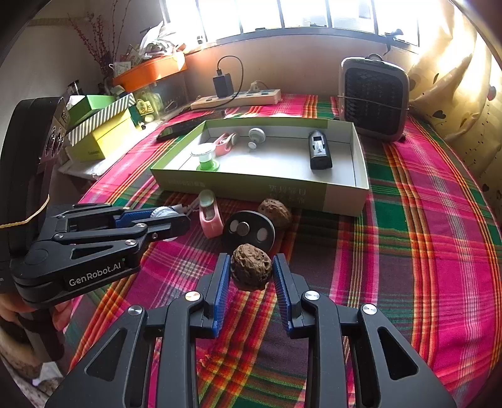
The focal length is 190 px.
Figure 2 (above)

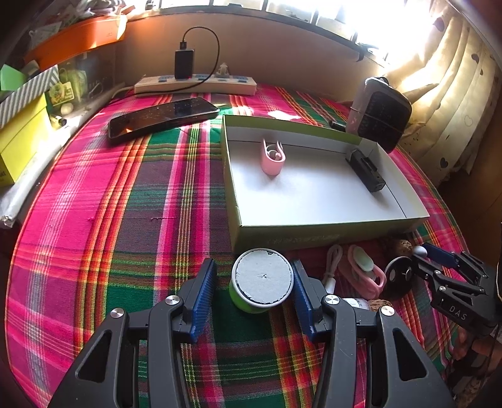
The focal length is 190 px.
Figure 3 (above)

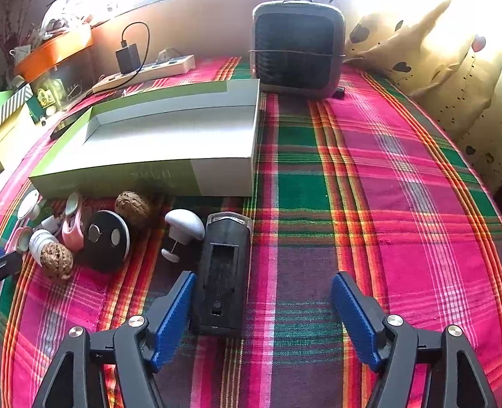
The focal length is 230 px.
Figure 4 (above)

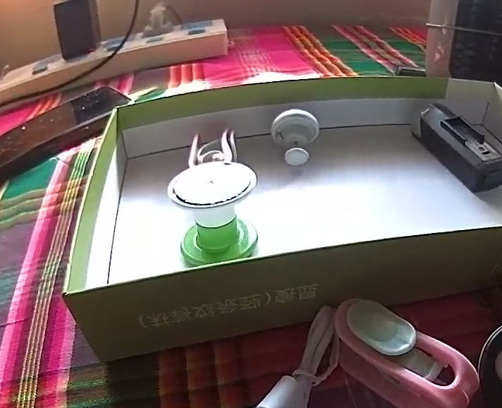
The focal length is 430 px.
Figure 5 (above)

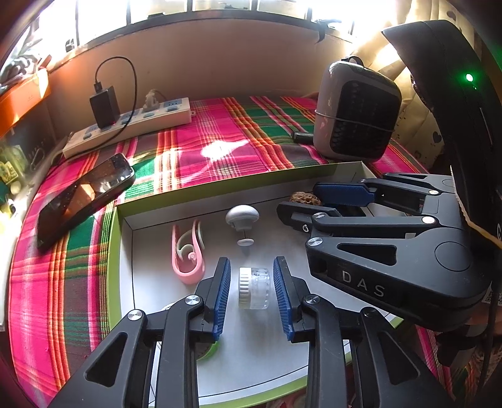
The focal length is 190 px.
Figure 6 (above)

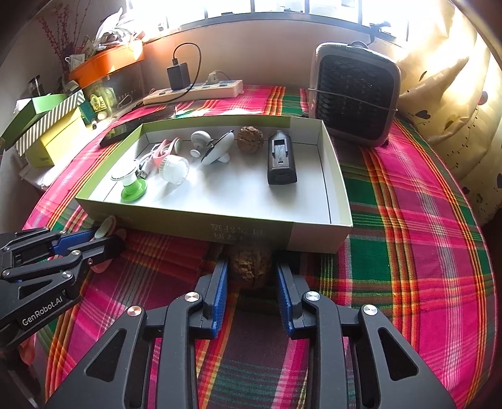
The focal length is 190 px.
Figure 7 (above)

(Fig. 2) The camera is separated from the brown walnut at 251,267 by 4 in.
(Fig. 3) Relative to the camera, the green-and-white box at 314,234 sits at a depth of 5 in.
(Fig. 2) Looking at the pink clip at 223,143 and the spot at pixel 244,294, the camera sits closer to the spot at pixel 244,294.
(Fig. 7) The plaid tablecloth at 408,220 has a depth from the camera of 6 in.
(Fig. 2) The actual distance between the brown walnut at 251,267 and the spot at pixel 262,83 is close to 22 in.
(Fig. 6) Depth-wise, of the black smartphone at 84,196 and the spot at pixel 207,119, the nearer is the black smartphone at 84,196.
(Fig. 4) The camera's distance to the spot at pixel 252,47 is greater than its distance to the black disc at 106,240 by 4 in.
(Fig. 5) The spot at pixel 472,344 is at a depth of 5 in.
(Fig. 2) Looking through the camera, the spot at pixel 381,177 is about 8 in away.
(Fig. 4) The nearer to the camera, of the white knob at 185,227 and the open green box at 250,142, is the white knob.
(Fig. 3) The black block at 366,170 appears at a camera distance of 9 in.
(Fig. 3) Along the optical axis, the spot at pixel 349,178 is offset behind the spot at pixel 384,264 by 3 in.
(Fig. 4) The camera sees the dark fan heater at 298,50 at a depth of 9 in.
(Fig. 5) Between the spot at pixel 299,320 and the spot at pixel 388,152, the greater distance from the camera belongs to the spot at pixel 388,152.
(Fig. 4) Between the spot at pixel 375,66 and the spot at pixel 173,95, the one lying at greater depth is the spot at pixel 375,66.
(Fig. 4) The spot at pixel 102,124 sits 11 in from the camera.
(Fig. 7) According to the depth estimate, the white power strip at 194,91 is 14 in from the camera.
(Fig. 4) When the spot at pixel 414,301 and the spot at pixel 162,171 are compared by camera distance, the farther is the spot at pixel 162,171.
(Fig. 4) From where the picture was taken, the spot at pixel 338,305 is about 4 in away.
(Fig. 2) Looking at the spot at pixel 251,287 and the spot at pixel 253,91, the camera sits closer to the spot at pixel 251,287.
